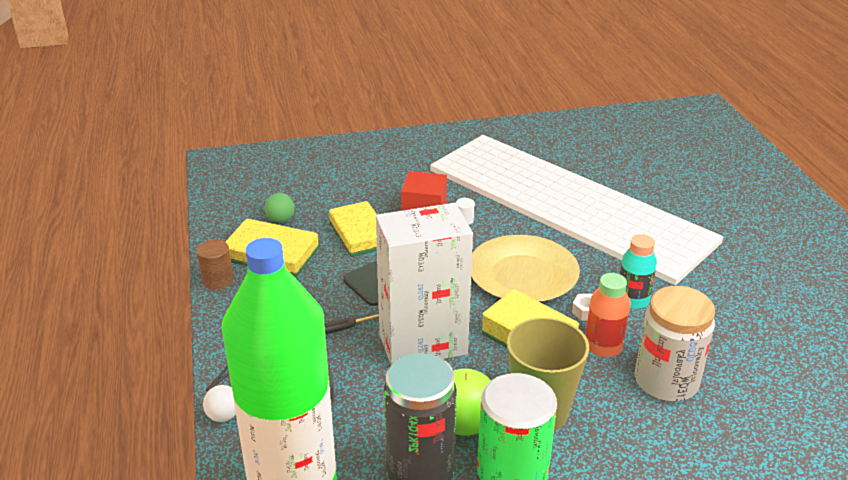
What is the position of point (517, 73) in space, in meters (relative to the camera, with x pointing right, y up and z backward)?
(0.374, 0.665, -3.649)

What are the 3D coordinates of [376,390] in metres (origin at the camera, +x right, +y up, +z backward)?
(-0.055, -0.173, -1.052)

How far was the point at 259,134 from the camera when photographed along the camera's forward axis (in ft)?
10.626

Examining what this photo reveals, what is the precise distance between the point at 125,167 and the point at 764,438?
8.248 feet

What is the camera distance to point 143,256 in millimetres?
2648

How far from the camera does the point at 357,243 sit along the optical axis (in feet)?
4.103

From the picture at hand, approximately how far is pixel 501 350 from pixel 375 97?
247.8 cm

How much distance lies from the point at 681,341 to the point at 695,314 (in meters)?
0.033

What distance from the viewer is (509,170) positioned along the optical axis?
1420 mm

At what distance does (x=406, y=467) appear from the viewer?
2.963 feet

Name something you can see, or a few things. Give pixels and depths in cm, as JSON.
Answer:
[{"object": "plate", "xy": [524, 267], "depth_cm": 123.6}, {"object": "bottle", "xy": [639, 269], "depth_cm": 113.7}]

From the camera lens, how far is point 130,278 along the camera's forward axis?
8.413 ft

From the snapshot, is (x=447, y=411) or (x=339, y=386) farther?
(x=339, y=386)

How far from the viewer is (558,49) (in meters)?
3.839

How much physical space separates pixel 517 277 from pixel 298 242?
30.1cm

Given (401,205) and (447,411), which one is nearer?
(447,411)

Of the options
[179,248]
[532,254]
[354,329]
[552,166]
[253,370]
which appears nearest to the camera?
[253,370]

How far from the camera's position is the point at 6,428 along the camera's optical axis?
2.107 metres
